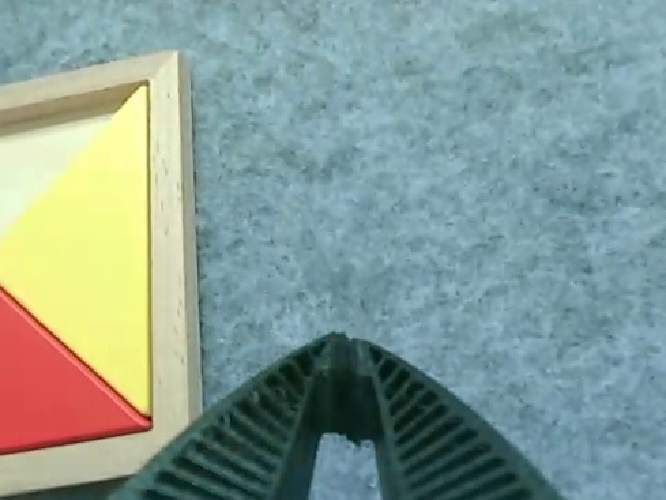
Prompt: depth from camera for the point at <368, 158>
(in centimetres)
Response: The point at <368, 158> sits 17.1 cm from the camera.

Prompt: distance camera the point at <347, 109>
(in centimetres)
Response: The distance between the lens and the point at <347, 109> is 17.7 cm.

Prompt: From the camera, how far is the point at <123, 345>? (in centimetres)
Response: Looking through the camera, the point at <123, 345> is about 15.9 cm away.

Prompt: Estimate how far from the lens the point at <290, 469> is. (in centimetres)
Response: Along the camera's viewing axis, the point at <290, 469> is 9.5 cm out.

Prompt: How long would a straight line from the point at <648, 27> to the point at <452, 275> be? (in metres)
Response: Taking depth into account, the point at <648, 27> and the point at <452, 275> are 0.091 m apart.

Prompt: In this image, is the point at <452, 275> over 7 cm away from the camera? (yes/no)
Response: Yes.

